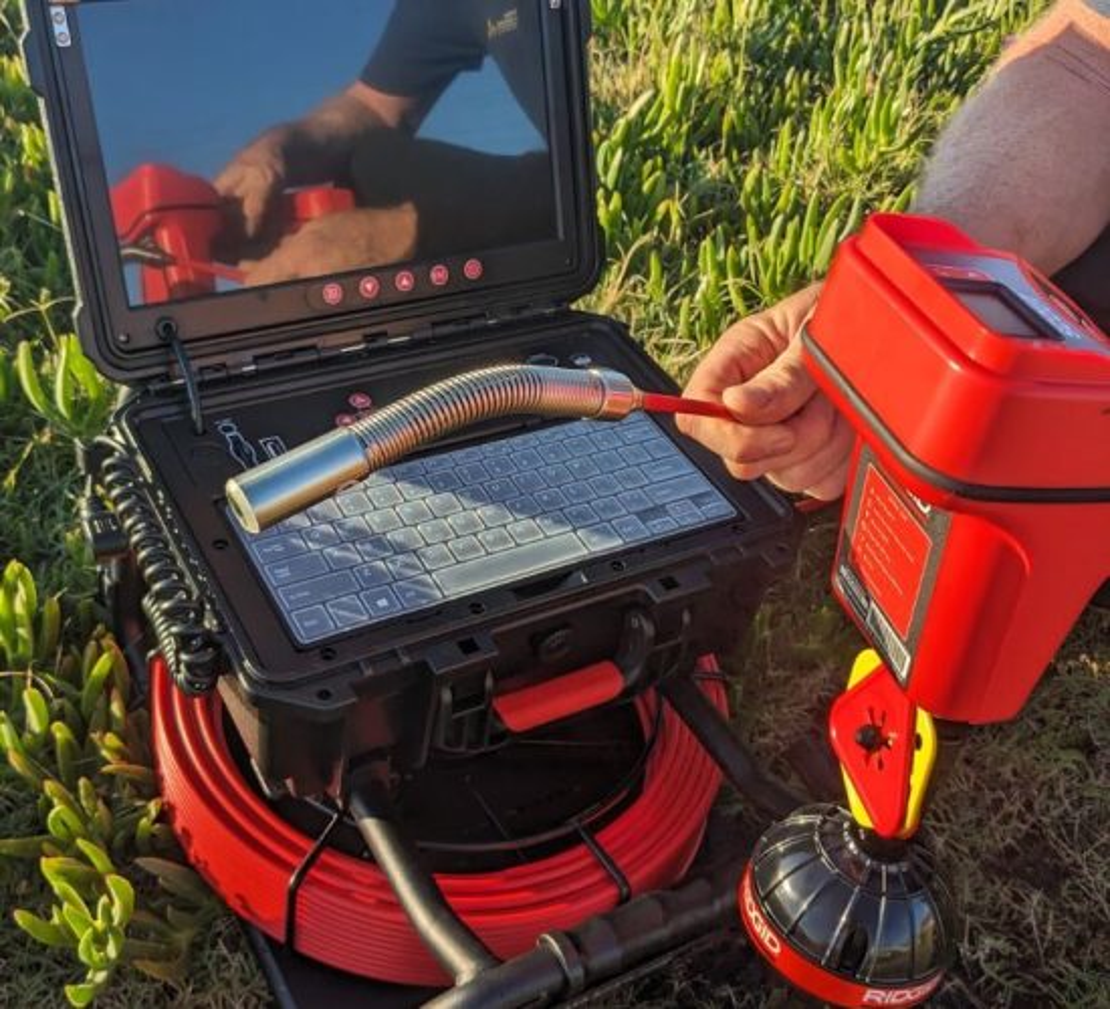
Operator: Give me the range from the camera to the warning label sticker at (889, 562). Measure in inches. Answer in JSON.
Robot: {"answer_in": 37.1}
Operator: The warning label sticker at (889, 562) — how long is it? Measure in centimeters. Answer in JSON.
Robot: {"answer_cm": 11.3}
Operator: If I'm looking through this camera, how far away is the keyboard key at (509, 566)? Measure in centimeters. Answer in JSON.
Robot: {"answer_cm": 113.1}
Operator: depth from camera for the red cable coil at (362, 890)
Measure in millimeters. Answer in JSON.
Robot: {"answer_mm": 1177}
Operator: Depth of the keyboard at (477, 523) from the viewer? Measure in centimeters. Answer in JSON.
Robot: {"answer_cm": 115.9}
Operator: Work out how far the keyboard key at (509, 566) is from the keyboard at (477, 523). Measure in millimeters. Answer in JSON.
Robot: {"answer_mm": 42}
